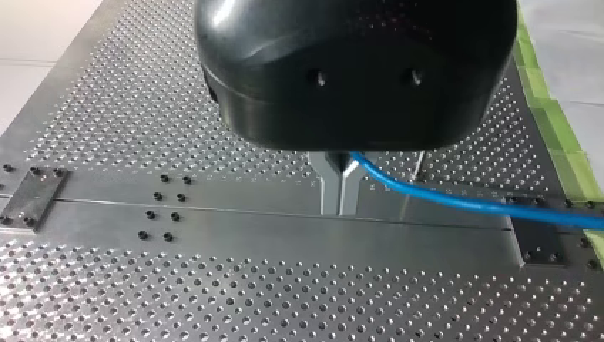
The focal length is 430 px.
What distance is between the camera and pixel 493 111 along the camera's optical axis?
2.230ft

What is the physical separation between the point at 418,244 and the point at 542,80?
42.0cm

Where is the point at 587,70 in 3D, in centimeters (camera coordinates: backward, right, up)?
(-77.1, 49.9, 20.3)

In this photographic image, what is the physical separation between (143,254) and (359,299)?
0.254 meters

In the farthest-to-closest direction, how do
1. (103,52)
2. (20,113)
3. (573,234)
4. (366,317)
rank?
(103,52) > (20,113) > (573,234) > (366,317)

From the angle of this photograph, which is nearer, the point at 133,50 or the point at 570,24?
the point at 133,50

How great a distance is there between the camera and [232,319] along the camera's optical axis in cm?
45.4

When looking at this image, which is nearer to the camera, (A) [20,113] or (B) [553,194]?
(B) [553,194]

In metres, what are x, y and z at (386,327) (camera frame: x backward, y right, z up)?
(-0.452, 0.083, -0.148)

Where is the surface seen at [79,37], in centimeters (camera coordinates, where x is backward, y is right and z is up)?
(-78.7, -41.3, 26.6)

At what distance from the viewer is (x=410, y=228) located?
53.4cm

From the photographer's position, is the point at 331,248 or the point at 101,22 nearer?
the point at 331,248

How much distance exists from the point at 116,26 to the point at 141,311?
0.590 metres

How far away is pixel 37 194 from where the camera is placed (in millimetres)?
550

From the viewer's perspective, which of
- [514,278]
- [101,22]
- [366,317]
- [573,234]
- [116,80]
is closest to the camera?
[366,317]

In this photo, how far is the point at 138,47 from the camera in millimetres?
772

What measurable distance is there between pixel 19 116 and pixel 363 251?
0.549m

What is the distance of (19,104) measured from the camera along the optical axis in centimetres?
68.8

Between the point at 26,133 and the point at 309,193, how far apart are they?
0.421 m

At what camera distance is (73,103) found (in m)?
0.672

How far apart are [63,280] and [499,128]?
0.615 m

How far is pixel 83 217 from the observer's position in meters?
0.534

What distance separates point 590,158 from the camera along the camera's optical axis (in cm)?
61.8
